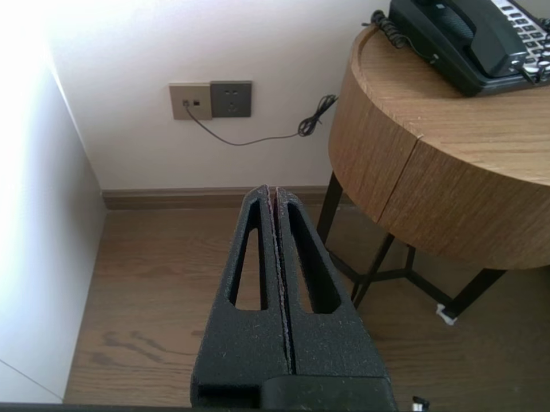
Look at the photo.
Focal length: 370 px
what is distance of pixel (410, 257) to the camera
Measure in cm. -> 90.5
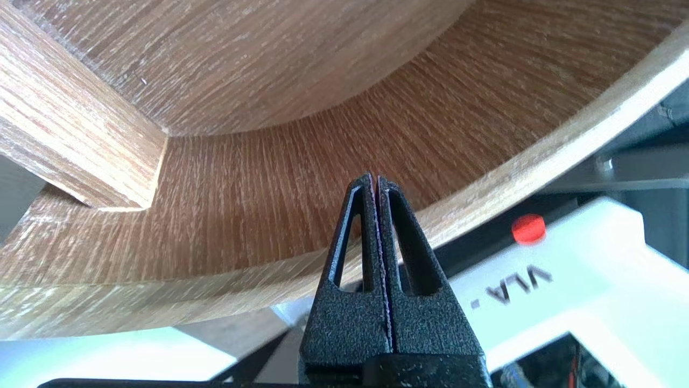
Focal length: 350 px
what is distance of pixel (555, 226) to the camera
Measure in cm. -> 19.7
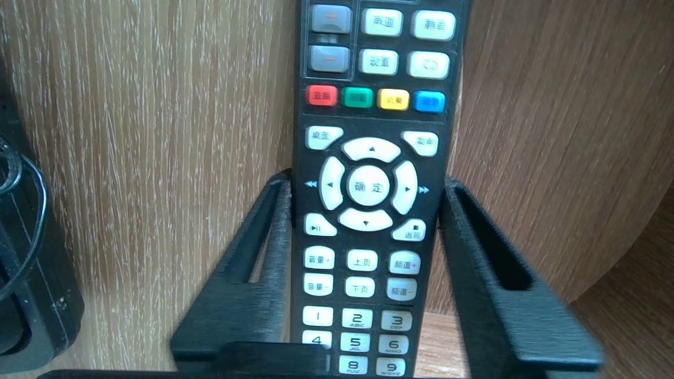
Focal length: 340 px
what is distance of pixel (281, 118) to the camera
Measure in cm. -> 12.4
